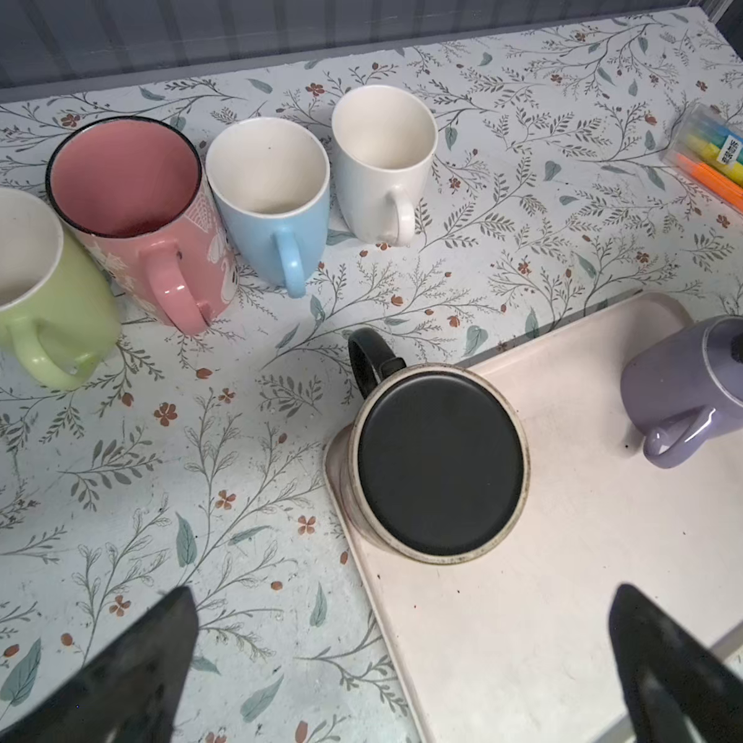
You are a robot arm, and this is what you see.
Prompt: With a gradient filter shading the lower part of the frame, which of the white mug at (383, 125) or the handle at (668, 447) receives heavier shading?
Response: The handle

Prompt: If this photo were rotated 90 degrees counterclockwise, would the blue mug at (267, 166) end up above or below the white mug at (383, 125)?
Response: Below

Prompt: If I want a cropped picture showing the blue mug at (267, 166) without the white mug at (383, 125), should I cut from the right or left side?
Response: Right

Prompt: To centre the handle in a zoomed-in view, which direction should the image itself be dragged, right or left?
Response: Left

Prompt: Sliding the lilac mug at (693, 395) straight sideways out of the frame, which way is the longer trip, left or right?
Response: Left

